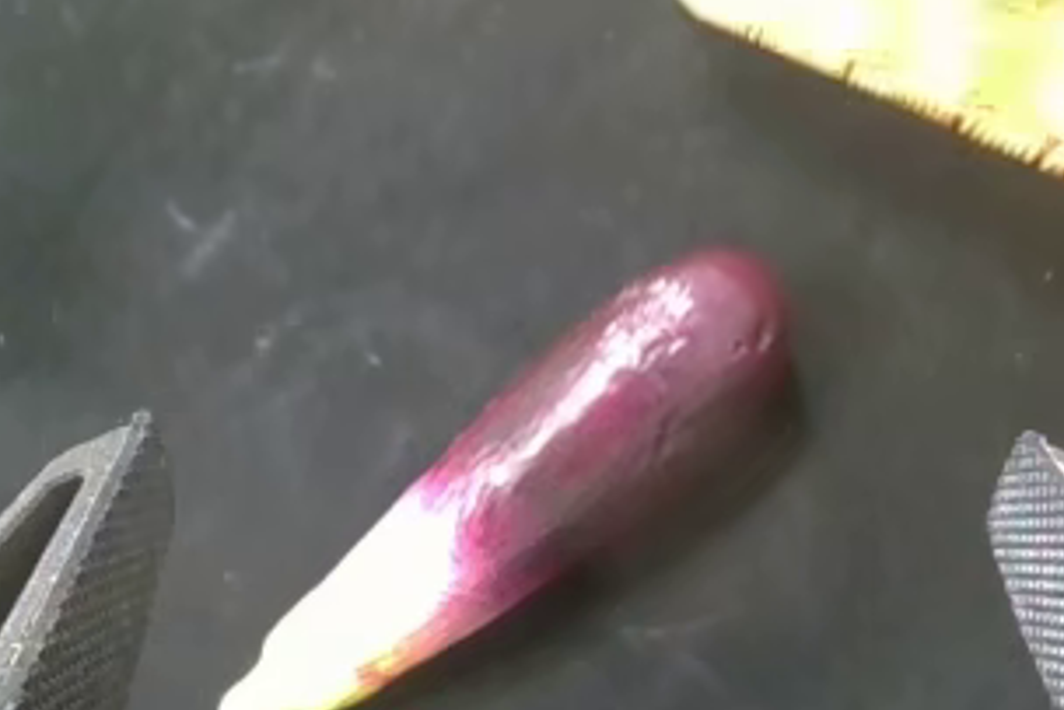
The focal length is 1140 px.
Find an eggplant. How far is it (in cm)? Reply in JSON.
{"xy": [540, 480], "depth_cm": 25.7}
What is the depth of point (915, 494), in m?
0.268
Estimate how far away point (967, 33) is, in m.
0.257
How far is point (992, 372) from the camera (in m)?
0.271
